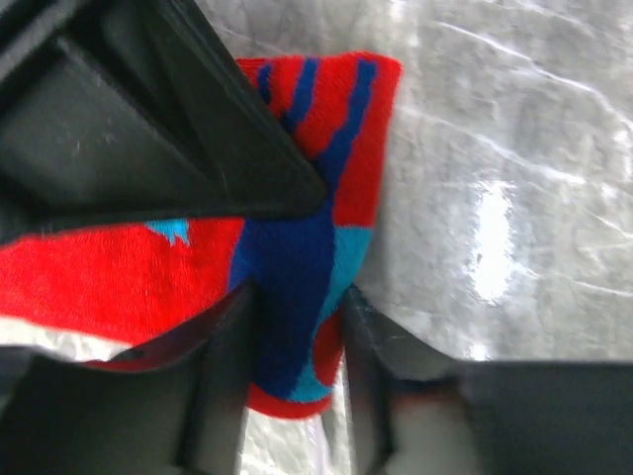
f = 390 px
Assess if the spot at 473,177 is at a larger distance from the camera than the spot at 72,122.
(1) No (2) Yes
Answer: 2
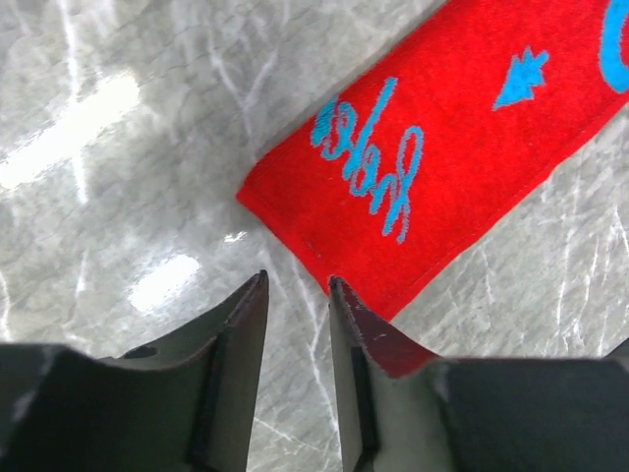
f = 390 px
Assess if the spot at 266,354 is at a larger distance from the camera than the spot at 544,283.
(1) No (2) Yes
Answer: 1
